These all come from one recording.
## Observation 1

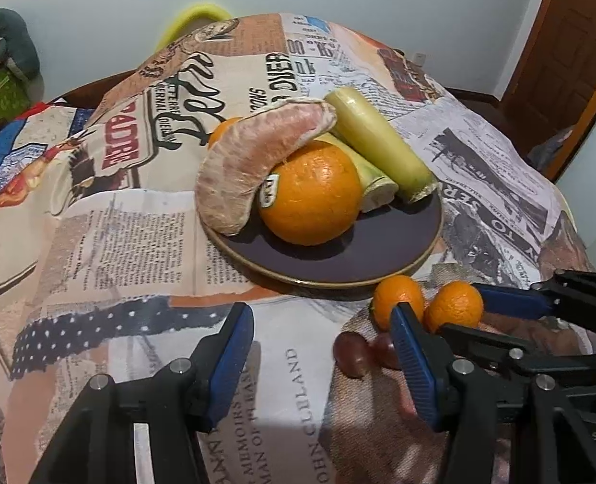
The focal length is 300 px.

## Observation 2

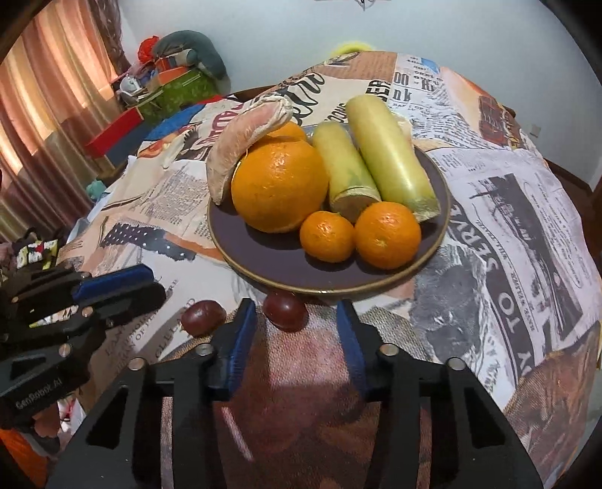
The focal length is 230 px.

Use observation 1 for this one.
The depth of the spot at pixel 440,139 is 30 cm.
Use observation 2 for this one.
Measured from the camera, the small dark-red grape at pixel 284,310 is 12 cm away.
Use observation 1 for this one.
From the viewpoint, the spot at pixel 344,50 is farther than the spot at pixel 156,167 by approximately 26 cm.
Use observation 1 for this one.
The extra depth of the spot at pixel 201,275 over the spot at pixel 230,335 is 8 cm.
